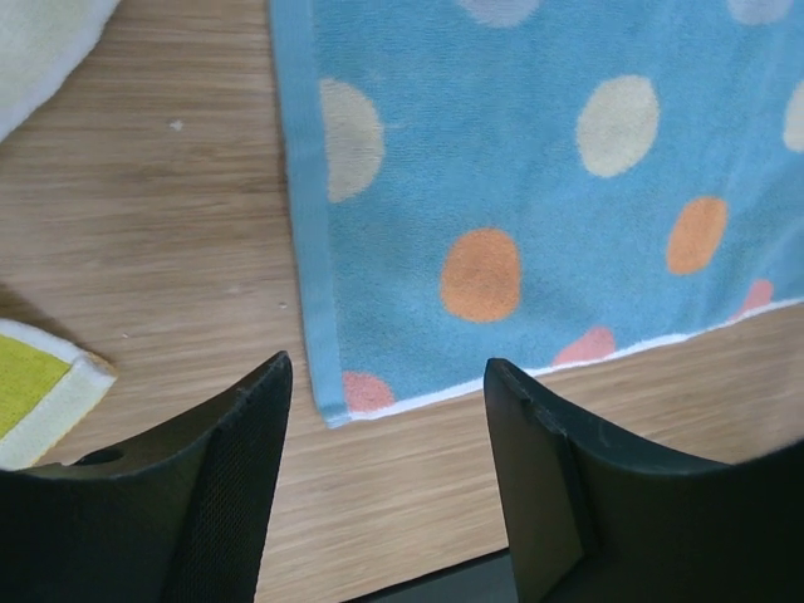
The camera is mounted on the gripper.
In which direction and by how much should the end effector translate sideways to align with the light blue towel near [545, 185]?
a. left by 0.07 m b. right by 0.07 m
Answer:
b. right by 0.07 m
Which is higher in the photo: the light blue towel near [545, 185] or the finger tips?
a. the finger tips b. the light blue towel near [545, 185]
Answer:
b. the light blue towel near [545, 185]
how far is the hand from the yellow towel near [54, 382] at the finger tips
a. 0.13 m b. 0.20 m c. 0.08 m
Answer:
a. 0.13 m
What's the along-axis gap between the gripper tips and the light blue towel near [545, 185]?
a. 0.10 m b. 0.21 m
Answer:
a. 0.10 m
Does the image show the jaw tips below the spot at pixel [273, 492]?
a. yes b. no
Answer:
b. no
